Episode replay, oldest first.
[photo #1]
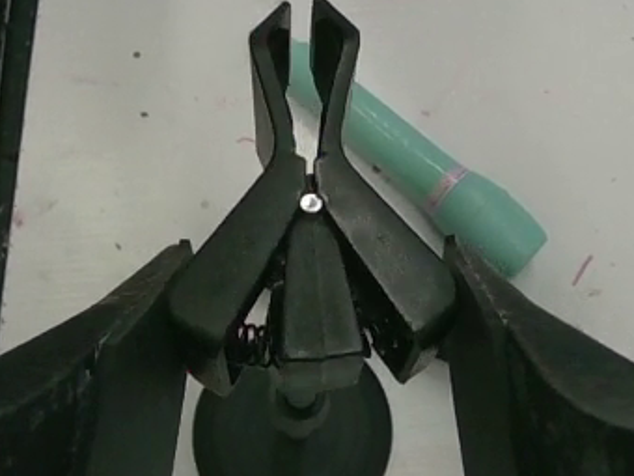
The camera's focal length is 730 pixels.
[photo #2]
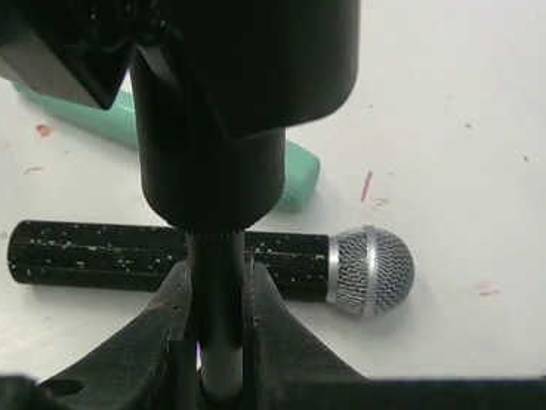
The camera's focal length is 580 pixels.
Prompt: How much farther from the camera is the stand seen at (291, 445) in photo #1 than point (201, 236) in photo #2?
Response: 30.0 cm.

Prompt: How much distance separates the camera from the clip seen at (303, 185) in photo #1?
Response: Approx. 14.5 cm.

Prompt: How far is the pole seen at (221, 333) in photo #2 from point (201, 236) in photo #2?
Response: Approx. 3.1 cm.

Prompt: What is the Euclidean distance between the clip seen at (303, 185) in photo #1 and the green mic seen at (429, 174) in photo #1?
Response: Approx. 30.2 cm.

